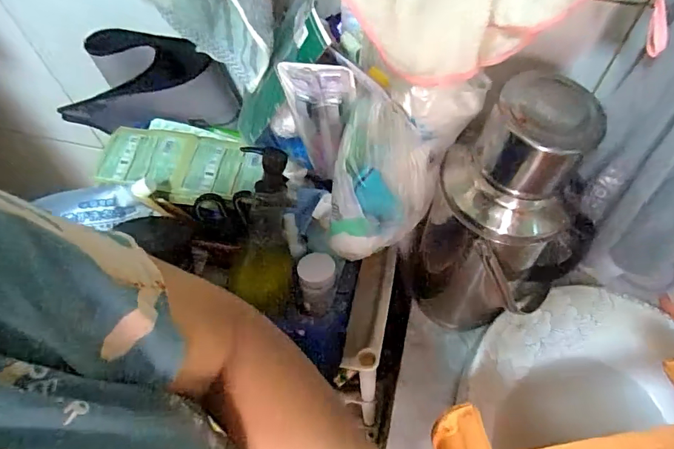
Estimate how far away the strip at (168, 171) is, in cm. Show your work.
Edges: (103, 149), (258, 179)
Actual size ≈ 20.8 cm
Size in the image = sqrt((258 - 103)^2 + (179 - 149)^2) = 158 px
Focal length ≈ 450 px
Distance from the camera = focal length * actual size / size in the image = 450 * 20.8 / 158 = 59.2 cm
